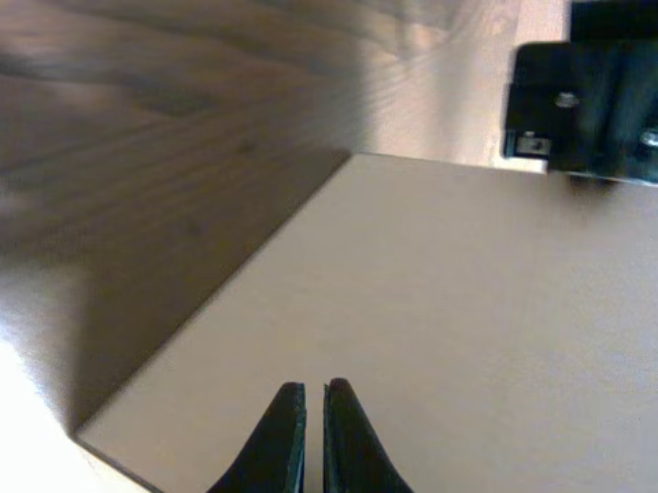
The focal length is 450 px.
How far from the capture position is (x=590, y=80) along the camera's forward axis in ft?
0.67

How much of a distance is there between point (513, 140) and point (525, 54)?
4.5 centimetres

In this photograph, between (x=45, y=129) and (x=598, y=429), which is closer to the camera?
(x=45, y=129)

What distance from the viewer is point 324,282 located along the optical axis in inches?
6.55

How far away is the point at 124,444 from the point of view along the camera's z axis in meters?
0.11

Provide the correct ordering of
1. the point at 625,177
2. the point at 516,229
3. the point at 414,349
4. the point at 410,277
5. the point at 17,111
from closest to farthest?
the point at 17,111 < the point at 414,349 < the point at 410,277 < the point at 516,229 < the point at 625,177

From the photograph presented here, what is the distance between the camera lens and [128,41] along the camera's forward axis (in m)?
0.11

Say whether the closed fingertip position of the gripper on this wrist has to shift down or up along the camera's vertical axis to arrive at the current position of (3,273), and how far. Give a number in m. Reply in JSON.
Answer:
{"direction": "up", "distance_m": 0.028}

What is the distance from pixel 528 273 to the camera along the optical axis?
0.544ft

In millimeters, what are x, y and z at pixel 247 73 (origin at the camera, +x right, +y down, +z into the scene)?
(-29, -61, 155)

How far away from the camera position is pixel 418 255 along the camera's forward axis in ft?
0.59

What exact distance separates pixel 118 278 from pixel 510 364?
11.5cm

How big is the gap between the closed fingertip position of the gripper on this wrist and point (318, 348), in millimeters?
45

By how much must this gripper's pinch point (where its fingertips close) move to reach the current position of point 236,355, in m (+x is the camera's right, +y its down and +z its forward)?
(-0.024, 0.000, 0.043)

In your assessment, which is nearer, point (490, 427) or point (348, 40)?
point (490, 427)

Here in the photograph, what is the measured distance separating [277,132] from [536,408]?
13.2 centimetres

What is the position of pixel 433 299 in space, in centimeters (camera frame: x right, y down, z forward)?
(3.7, 1.8, 15.8)

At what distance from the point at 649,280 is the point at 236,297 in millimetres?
146

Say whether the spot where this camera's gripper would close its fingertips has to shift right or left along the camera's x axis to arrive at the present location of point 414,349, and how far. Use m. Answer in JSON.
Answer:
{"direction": "right", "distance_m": 0.031}

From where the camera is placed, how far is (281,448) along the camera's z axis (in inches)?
2.58

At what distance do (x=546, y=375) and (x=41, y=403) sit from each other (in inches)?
5.33

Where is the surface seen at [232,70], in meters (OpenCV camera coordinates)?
(-0.032, -0.059, 0.147)

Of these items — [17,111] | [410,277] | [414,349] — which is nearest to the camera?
[17,111]

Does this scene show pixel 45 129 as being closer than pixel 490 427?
Yes

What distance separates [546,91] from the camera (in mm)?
233

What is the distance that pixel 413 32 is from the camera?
309mm

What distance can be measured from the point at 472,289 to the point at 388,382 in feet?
0.17
